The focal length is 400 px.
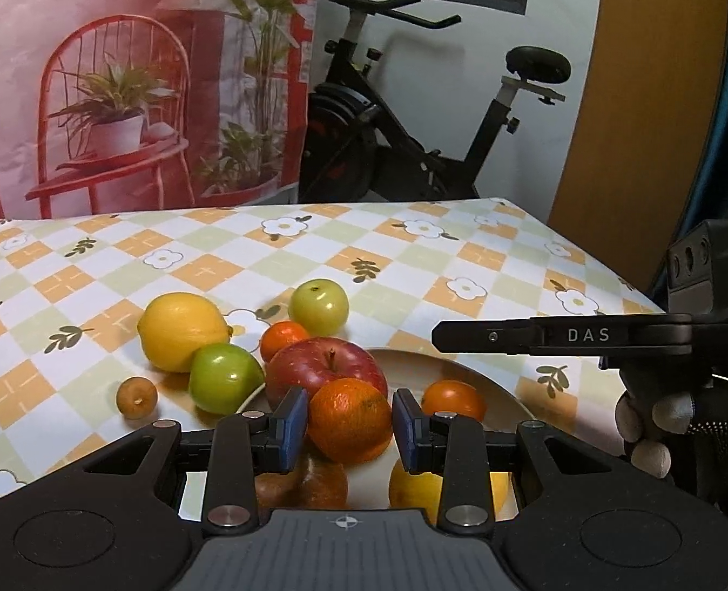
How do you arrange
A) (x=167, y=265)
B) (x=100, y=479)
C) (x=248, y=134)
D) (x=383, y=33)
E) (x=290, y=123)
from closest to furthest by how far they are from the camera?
(x=100, y=479), (x=167, y=265), (x=248, y=134), (x=290, y=123), (x=383, y=33)

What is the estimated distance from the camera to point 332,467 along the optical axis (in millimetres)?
164

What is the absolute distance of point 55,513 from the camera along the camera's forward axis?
0.156ft

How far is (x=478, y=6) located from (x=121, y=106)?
126.6cm

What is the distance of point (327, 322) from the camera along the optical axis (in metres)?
0.30

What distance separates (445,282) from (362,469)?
250 mm

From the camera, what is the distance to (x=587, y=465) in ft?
0.24

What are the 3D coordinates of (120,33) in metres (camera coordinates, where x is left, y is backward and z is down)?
(0.525, -0.625, -0.580)

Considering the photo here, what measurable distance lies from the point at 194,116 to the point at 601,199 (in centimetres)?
103.9

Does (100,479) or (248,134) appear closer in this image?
(100,479)

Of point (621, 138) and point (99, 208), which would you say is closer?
point (621, 138)

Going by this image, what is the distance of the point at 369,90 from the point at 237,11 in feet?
1.82

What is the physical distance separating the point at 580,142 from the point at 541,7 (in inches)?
29.86

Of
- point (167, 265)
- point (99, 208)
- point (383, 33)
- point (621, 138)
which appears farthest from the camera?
point (383, 33)

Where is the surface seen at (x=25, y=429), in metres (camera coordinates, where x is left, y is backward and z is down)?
(0.234, -0.195, 0.093)

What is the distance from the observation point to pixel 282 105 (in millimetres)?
1206

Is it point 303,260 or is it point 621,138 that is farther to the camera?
point 621,138

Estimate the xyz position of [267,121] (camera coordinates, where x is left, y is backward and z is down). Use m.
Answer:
(0.305, -1.183, -0.559)

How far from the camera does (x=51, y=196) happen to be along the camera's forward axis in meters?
0.66

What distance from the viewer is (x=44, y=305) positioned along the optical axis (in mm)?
301

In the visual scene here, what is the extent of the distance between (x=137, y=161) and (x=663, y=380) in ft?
3.42

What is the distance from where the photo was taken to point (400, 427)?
127 millimetres

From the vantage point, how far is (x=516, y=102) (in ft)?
4.25
